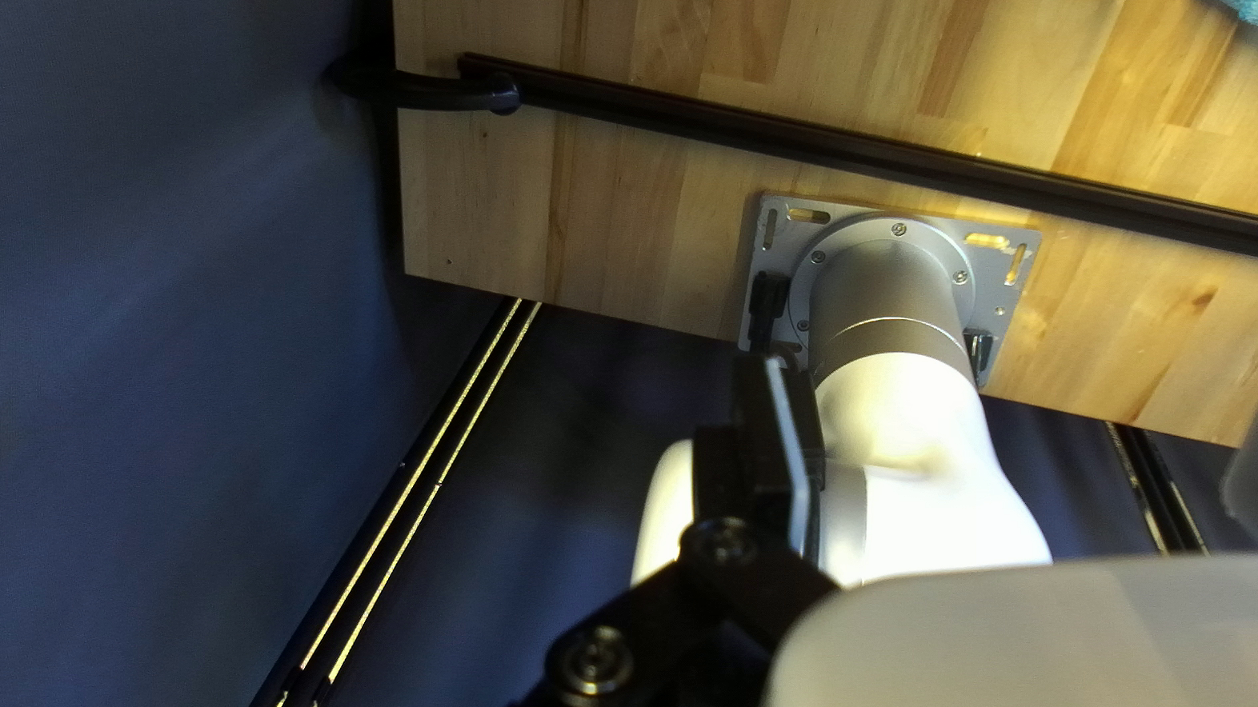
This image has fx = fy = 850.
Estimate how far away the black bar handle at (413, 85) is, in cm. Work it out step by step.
True size ≈ 12.0 cm
Endpoints: (325, 74), (520, 99)
Apparent size = √((520 - 325)² + (99 - 74)²) = 197 px
Depth = focal length · true size / apparent size = 850 · 12.0 / 197 = 51.8 cm
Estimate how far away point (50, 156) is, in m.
0.334
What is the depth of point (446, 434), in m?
0.857
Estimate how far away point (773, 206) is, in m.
0.561
